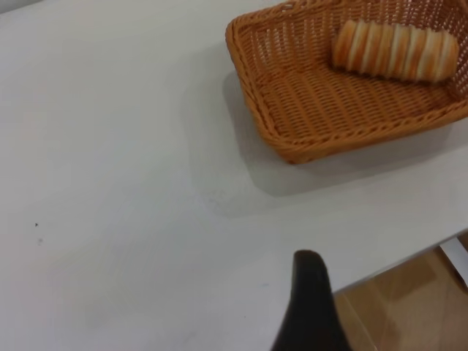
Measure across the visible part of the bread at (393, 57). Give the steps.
Actual size ≈ 6.4 cm
Edges: (391, 77), (398, 23)
Apparent size = √((398 - 391)² + (77 - 23)²) = 54 px
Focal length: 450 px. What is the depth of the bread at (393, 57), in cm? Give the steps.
Distance = focal length × actual size / apparent size = 450 × 6.4 / 54 = 53.3 cm
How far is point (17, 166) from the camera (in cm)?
54.5
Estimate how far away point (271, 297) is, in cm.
46.5
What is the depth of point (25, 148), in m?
0.56
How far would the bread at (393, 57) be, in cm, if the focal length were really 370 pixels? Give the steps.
Distance = focal length × actual size / apparent size = 370 × 6.4 / 54 = 43.9 cm
